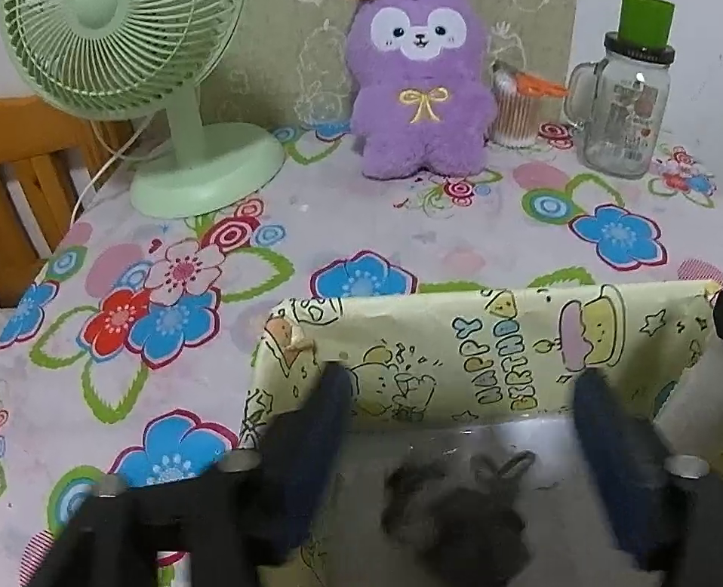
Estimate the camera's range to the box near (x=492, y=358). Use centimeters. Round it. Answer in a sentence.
I'd estimate 19cm.
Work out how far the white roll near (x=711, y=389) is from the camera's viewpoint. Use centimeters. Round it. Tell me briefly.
Roughly 11cm from the viewpoint.
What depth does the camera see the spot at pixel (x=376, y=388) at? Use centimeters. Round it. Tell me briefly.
Around 20cm.
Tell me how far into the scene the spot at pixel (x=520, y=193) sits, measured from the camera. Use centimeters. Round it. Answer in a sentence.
I'd estimate 39cm.
